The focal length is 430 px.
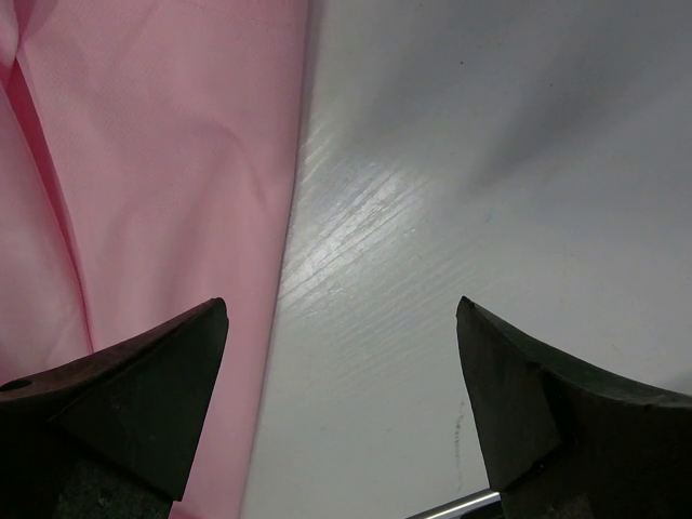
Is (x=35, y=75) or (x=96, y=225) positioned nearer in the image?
(x=35, y=75)

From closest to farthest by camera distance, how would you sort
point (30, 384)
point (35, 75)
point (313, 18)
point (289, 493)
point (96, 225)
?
1. point (30, 384)
2. point (313, 18)
3. point (35, 75)
4. point (96, 225)
5. point (289, 493)

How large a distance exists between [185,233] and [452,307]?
0.135 meters

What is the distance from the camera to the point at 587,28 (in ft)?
0.459

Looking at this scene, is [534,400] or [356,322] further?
[356,322]

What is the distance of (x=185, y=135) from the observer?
17.6cm

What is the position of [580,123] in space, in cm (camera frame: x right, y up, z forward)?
(8.4, 5.0, 15.7)

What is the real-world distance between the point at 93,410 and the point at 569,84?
0.169m

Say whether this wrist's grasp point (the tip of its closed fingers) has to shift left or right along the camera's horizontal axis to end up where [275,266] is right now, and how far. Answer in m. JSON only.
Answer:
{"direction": "left", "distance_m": 0.034}

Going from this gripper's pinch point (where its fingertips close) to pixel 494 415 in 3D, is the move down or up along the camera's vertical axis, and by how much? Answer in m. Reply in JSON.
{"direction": "down", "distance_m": 0.022}

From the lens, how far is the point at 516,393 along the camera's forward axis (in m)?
0.094

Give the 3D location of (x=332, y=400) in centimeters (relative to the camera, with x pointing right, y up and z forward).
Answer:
(-1.4, -8.9, 26.3)

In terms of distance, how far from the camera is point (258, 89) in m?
0.163

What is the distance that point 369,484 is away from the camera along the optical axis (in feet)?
1.028

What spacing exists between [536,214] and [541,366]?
0.108 metres

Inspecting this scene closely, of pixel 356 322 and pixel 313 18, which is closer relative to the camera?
pixel 313 18

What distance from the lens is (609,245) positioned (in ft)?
0.603

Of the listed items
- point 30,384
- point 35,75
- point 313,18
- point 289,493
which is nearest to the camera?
point 30,384

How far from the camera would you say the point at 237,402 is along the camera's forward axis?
0.275 metres

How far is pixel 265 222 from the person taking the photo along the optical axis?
0.196 m

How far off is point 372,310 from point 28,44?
18.3 centimetres

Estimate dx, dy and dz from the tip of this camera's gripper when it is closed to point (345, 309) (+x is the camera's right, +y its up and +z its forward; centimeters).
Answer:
(0.0, -0.9, 7.1)

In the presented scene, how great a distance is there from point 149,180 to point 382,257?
111 mm

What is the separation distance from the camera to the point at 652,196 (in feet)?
0.554

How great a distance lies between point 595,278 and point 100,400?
196 millimetres

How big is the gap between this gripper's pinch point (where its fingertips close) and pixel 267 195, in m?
0.069

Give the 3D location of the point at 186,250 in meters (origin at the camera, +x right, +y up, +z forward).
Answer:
(-0.083, 0.003, 0.210)
